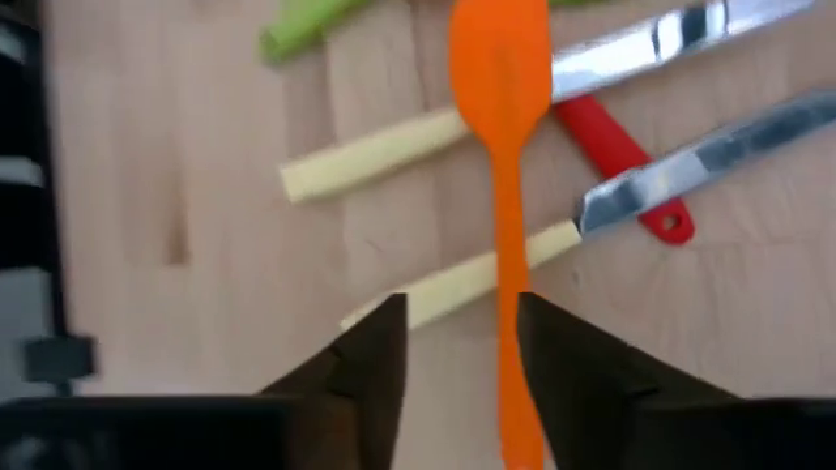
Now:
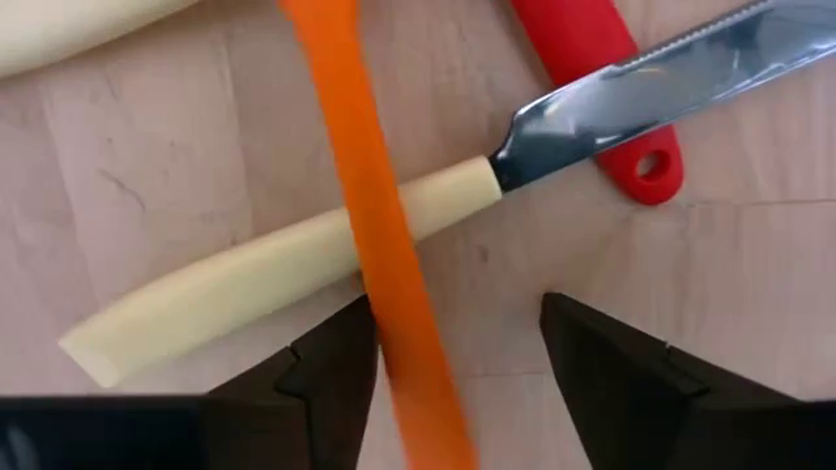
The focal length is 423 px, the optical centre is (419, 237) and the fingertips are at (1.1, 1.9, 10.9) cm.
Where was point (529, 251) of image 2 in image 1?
[604, 276]
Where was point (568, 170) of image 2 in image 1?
[623, 227]
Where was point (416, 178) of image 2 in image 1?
[532, 236]
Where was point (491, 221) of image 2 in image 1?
[578, 258]
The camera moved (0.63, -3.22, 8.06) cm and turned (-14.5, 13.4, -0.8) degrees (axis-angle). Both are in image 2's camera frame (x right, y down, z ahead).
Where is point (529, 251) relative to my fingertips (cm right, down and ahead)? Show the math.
Match in image 1: (604, 276)
Lens distortion: small
Corrected for the turn = (604, 276) rotated by (14.5, -13.4, 0.8) degrees = (496, 171)
Shift in y = 171 - 251 = -80 px
Pixels from centre = 171 - 237 = -66 px
Depth = (focal length * move down - pixels from centre * move ahead) / shift = (423 * (-3.22) - (-66) * 8.06) / (-80) = (-1362.06 - (-531.96)) / (-80) = -830.1 / (-80) = 10.4 cm
Right of the camera = (x - centre x) * depth / focal length = (529 - 419) * 10.4 / 423 = 2.7 cm
Down from the camera = (y - centre y) * depth / focal length = (251 - 237) * 10.4 / 423 = 0.3 cm
Offset = (right, down, depth) - fingertips = (2.7, 0.3, 10.4) - (1.1, 1.9, 10.9) = (1.6, -1.6, -0.5) cm
Between the fingers? maybe
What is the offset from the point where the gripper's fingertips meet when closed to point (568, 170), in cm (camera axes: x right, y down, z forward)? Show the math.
Match in image 1: (623, 227)
Lens distortion: small
Corrected for the turn = (623, 227) rotated by (14.5, -13.4, 0.8) degrees = (517, 124)
Shift in x = 517 - 568 = -51 px
Pixels from centre = 517 - 419 = 98 px
Depth = (focal length * move right - pixels from centre * move ahead) / shift = (423 * 0.63 - 98 * 8.06) / (-51) = (266.49 - 789.88) / (-51) = -523.39 / (-51) = 10.3 cm
Right of the camera = (x - centre x) * depth / focal length = (568 - 419) * 10.3 / 423 = 3.6 cm
Down from the camera = (y - centre y) * depth / focal length = (170 - 237) * 10.3 / 423 = -1.6 cm
Offset = (right, down, depth) - fingertips = (3.6, -1.6, 10.3) - (1.1, 1.9, 10.9) = (2.5, -3.5, -0.6) cm
Between the fingers? no
